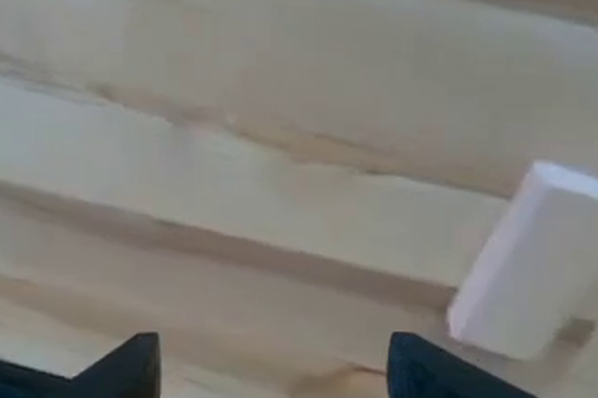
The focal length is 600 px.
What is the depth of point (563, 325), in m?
0.20
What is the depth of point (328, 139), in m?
0.18
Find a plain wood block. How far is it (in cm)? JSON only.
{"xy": [573, 214], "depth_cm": 16.5}
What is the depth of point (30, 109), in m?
0.20
